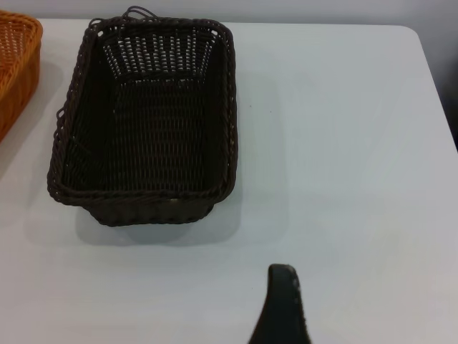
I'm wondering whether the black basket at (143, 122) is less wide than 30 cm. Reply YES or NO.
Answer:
YES
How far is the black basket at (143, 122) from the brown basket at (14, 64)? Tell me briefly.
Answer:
Roughly 18.4 cm.
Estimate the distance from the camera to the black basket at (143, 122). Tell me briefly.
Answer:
It's 63.3 cm away.
